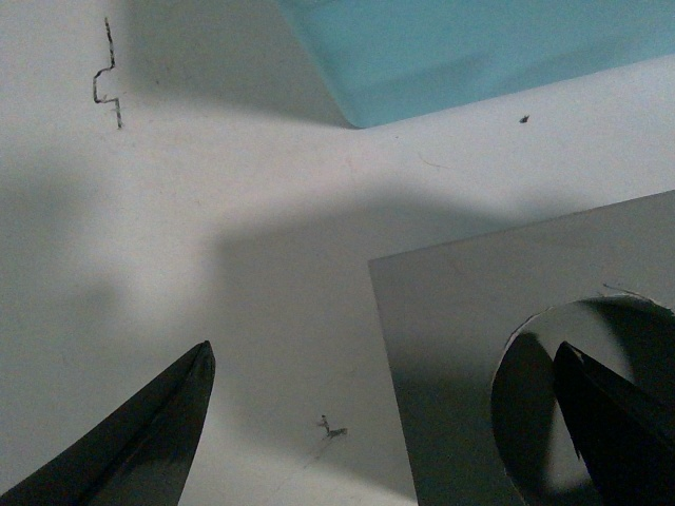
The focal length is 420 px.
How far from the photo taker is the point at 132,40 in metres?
0.23

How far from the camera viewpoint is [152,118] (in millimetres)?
221

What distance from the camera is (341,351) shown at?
18.1cm

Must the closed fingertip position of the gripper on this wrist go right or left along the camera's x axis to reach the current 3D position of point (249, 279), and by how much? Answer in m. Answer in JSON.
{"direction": "left", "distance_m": 0.050}

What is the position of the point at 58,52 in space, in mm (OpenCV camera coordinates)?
(-162, -120, 242)

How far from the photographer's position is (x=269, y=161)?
20.3 centimetres

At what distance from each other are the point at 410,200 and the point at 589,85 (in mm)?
90

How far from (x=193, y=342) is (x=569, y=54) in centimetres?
19.6

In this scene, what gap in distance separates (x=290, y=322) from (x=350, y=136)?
0.295ft

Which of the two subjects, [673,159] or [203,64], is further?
[203,64]

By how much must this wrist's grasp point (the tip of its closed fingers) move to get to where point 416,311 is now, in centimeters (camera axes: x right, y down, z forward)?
(1.0, -0.9, -0.1)

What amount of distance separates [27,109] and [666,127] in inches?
12.61

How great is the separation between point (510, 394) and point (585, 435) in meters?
0.02

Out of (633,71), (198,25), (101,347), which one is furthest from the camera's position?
(198,25)

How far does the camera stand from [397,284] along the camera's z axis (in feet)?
0.34

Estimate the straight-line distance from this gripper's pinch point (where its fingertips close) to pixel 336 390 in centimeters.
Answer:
8.5

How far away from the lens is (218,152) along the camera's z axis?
209 mm

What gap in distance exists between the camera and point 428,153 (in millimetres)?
188

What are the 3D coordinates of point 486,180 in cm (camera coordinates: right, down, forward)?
(6.4, -3.4, 18.1)

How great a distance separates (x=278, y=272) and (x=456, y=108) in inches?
4.30

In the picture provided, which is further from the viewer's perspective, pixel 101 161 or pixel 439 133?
pixel 101 161

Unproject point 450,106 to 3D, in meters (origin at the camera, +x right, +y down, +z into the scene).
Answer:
(0.050, -0.067, 0.184)

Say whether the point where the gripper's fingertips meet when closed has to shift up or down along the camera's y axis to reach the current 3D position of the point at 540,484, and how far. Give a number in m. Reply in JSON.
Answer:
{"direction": "down", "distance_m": 0.031}

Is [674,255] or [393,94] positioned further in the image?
[393,94]

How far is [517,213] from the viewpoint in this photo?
176mm

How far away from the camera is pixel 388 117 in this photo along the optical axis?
7.28 inches

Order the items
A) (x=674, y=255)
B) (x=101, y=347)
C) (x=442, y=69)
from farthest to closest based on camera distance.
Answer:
(x=101, y=347) → (x=442, y=69) → (x=674, y=255)
